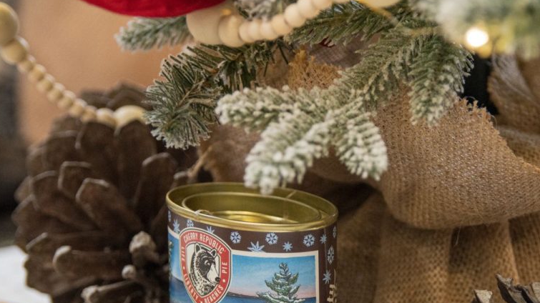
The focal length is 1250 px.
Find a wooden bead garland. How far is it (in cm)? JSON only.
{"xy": [18, 55], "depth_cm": 60.0}
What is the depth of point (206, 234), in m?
0.525
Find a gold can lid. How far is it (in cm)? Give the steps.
Position in the image: (251, 208)
Endpoints: (165, 199), (337, 214)
Size in the image = sqrt((337 - 165)^2 + (214 - 199)^2) = 173 px
Real size ≈ 7.8 cm
Distance = focal length * real size / size in the image = 1250 * 7.8 / 173 = 56.4 cm
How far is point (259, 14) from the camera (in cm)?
48.6
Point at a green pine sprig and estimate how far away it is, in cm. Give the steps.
Position in the image: (199, 88)
Endpoints: (152, 131), (270, 43)
Size in the image = sqrt((270 - 152)^2 + (131 - 43)^2) = 147 px
Real size ≈ 6.2 cm
Distance = focal length * real size / size in the image = 1250 * 6.2 / 147 = 52.7 cm
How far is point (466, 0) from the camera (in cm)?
41.2
